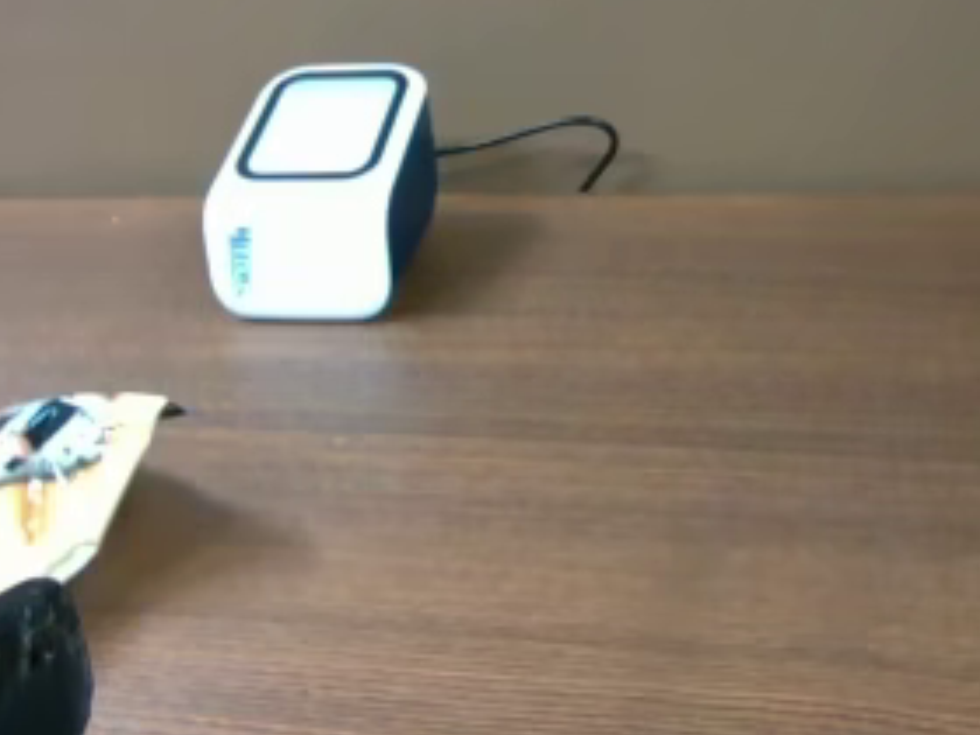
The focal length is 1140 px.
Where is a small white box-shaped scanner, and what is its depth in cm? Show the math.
Position in the image: (320, 194)
Edges: (211, 192), (435, 192)
Span in the image = 435 - 211 = 224 px
Real span ≈ 10.4 cm
Distance from the camera = focal length * real span / span in the image = 1140 * 10.4 / 224 = 52.9 cm
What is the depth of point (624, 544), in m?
0.378
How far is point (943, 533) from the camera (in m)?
0.372
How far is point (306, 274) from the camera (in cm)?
51.7
